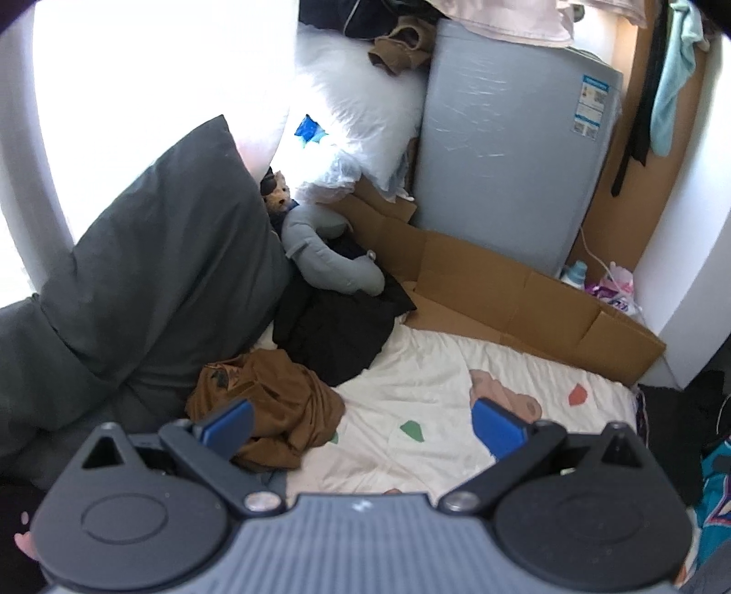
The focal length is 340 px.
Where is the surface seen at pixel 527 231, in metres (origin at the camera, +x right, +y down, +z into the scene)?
(0.393, -0.210, 0.736)

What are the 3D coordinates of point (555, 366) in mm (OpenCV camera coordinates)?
(486, 122, 764)

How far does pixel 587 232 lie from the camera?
806mm

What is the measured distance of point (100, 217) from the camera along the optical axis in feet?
1.391

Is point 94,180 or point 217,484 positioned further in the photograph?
point 94,180

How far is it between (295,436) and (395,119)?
68.8cm

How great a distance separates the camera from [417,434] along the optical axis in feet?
2.021

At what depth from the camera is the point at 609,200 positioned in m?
0.715

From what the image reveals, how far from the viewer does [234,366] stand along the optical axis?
634 millimetres

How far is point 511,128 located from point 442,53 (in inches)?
9.00

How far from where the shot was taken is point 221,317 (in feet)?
2.051

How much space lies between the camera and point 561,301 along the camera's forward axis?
73.4cm

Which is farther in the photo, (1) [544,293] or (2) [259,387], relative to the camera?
(1) [544,293]

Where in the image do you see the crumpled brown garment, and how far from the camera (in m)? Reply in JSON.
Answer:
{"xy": [274, 407], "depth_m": 0.588}

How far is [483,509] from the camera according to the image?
2.24 inches

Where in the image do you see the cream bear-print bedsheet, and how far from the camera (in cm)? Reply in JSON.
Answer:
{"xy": [434, 389], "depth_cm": 69.5}

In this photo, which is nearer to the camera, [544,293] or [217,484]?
[217,484]

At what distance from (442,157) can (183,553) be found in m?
0.831

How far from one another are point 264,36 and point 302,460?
83.2 cm
